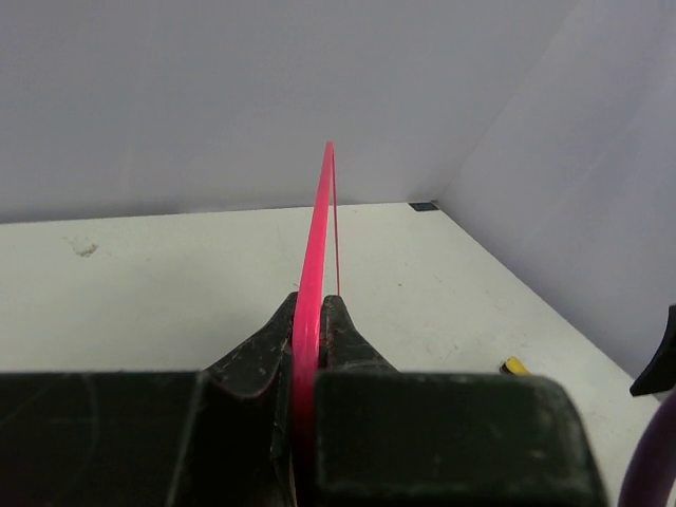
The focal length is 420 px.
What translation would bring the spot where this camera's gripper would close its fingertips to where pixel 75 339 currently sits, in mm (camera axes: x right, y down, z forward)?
(-235, 60, 238)

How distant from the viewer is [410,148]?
861 mm

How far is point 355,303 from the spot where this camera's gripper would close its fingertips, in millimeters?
472

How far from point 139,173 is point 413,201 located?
26.67 inches

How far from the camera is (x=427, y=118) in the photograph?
822 mm

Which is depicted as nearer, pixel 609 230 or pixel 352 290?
pixel 352 290

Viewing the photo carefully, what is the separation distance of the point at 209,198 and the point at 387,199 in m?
0.452

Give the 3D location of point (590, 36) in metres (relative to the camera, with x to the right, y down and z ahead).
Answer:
(0.537, -0.455, 0.844)

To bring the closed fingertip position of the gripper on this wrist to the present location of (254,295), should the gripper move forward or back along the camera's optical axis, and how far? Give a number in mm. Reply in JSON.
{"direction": "forward", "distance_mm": 386}

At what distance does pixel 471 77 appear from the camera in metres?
0.810

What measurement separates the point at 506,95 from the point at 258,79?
0.659 meters

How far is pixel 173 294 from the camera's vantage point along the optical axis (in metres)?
0.479

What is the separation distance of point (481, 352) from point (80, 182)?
2.022 ft

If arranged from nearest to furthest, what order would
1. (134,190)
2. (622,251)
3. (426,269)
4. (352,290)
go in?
(134,190) → (352,290) → (426,269) → (622,251)

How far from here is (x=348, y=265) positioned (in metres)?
0.683

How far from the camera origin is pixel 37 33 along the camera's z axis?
36.8 centimetres

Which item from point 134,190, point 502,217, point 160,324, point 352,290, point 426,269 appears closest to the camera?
point 160,324

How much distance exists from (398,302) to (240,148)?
34.0 centimetres

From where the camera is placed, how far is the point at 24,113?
406 mm

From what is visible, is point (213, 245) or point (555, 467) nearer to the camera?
point (555, 467)

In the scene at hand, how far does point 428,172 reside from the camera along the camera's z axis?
3.208ft

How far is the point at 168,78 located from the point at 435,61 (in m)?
0.464

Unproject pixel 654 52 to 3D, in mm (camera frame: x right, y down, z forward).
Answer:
(615, -390, 780)

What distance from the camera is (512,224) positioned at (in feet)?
3.264

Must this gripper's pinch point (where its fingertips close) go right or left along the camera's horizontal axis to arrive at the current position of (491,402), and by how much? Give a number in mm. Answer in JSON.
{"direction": "right", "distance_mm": 18}

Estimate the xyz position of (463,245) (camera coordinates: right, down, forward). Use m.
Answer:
(0.307, -0.028, 0.955)

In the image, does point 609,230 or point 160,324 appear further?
point 609,230
